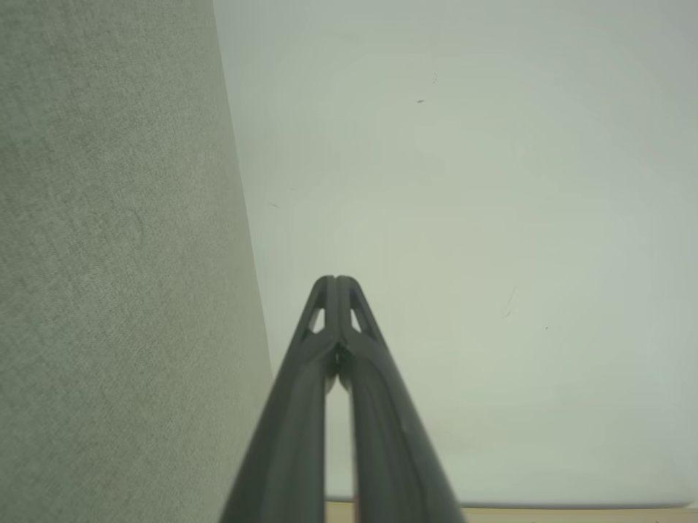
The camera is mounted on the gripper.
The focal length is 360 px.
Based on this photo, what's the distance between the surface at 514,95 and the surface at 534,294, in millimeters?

Looks like 328 mm.

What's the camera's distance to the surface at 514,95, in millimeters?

It's about 480 mm away.

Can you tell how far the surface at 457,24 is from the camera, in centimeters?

Roughly 44.9 cm.

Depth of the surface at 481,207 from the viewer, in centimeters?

54.9 cm or so.

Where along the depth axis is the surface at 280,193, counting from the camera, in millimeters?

The depth is 552 mm.

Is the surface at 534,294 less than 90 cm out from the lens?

Yep.

